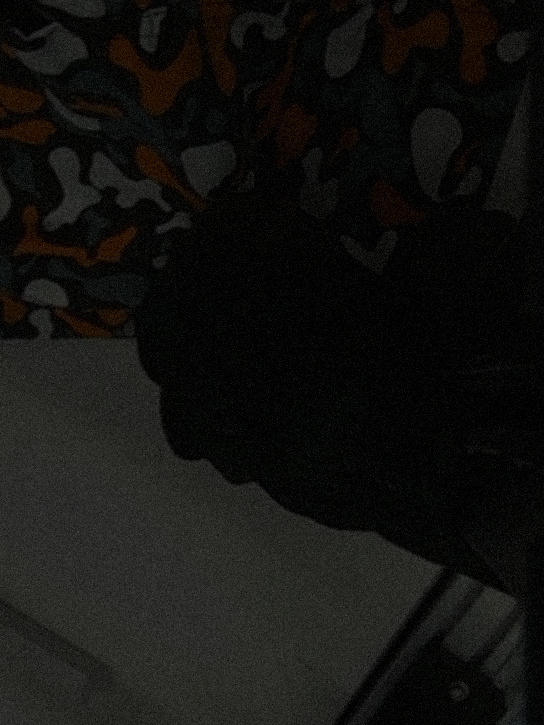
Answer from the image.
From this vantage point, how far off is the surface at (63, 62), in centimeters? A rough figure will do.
Roughly 33 cm.

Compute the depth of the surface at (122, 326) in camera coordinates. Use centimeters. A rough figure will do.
It's about 57 cm away.

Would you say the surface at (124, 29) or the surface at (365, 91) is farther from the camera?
Farther: the surface at (365, 91)

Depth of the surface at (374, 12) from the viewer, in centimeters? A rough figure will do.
Estimated at 47 cm.

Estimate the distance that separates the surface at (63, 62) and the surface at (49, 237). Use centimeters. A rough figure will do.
It's about 17 cm.

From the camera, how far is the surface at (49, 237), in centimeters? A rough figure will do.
I'd say 49 cm.

